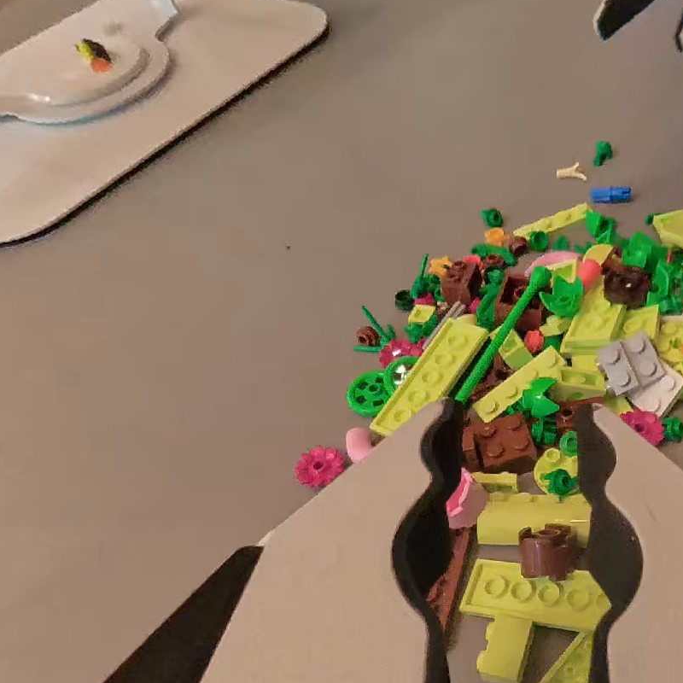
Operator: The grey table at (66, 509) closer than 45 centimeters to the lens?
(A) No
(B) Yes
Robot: B
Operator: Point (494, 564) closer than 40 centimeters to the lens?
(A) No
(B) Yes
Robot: B
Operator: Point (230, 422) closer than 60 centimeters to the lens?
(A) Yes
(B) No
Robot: A
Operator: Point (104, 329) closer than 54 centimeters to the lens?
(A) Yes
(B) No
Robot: A
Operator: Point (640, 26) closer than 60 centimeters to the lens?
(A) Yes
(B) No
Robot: A
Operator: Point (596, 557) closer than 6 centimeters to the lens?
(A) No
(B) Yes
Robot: A
